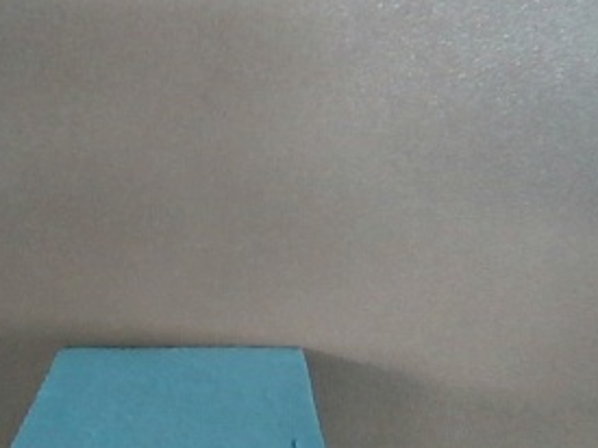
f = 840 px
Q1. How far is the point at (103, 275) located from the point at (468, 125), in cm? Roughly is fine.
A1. 9

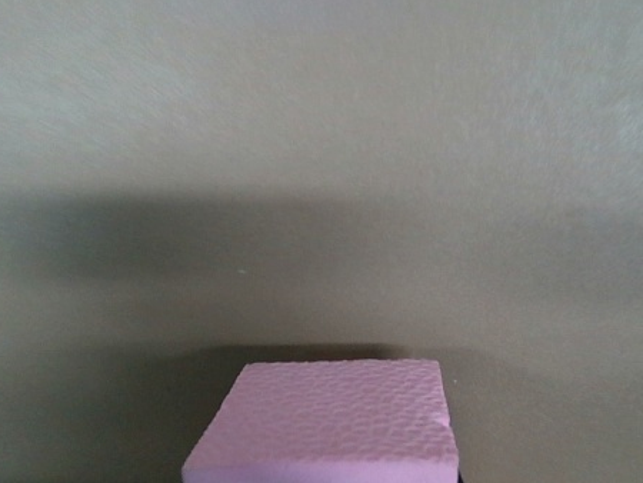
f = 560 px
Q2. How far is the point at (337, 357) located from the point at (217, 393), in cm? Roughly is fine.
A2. 5

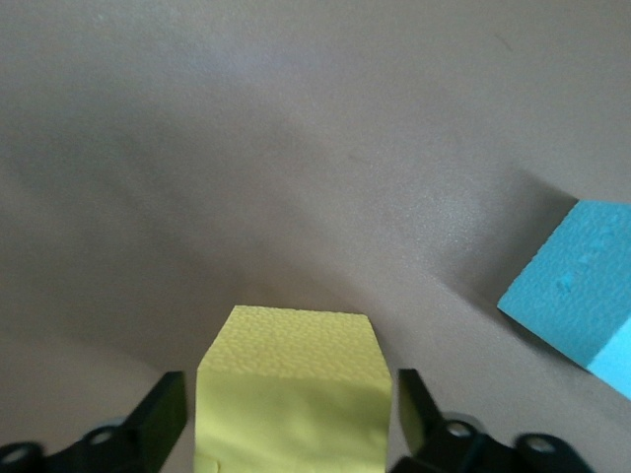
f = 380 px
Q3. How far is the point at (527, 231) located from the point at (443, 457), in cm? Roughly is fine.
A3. 11

